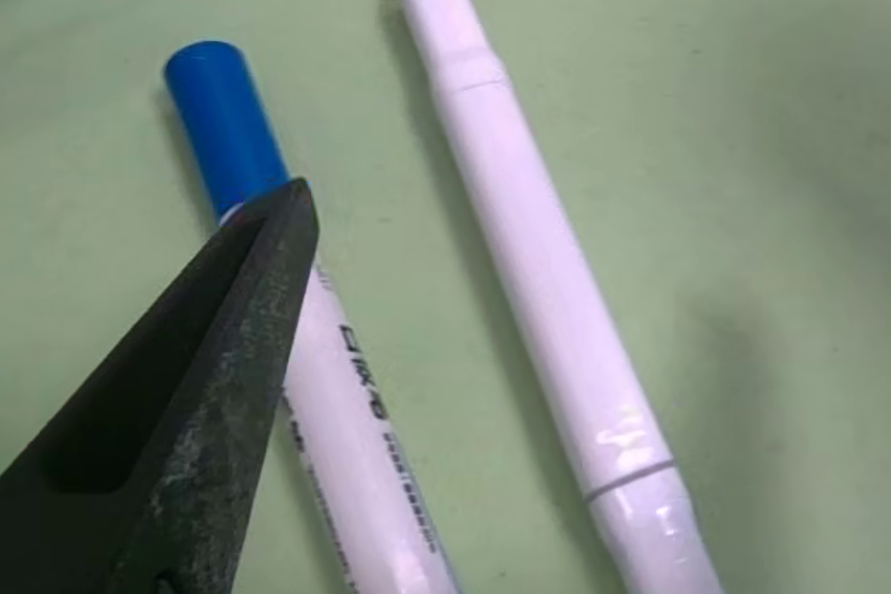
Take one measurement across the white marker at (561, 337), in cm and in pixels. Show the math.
Physical size ≈ 1.6 cm
Edge pixels: (528, 352), (611, 316)
Size in pixels = √((611 - 528)² + (352 - 316)²) = 90 px
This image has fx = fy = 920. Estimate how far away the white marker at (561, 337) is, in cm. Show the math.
Depth = focal length · physical size / size in pixels = 920 · 1.6 / 90 = 16.4 cm
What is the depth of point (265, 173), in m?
0.174
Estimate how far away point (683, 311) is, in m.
0.180
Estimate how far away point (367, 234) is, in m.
0.185
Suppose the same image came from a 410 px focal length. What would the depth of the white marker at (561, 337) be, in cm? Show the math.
Depth = focal length · physical size / size in pixels = 410 · 1.6 / 90 = 7.3 cm
